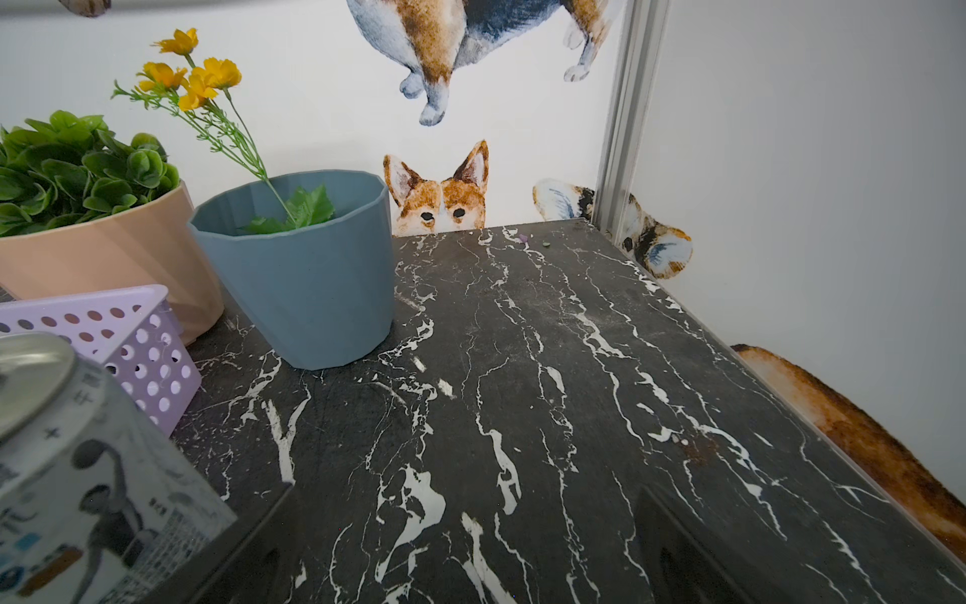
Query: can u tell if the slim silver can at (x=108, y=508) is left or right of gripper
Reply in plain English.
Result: Compared with the jaws, the slim silver can at (x=108, y=508) is off to the left.
